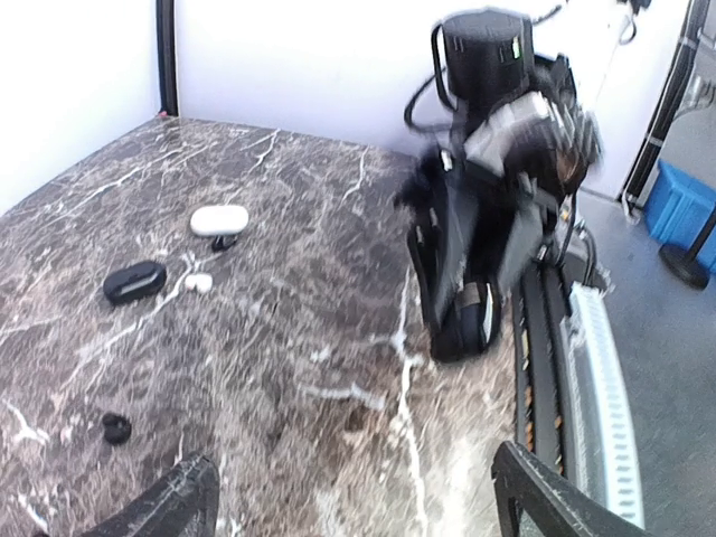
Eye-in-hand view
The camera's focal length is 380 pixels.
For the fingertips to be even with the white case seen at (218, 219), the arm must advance 33.3 centimetres.
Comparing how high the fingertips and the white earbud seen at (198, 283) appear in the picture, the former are lower.
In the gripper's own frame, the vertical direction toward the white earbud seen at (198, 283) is down.
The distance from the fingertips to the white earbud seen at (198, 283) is 29.8 centimetres.
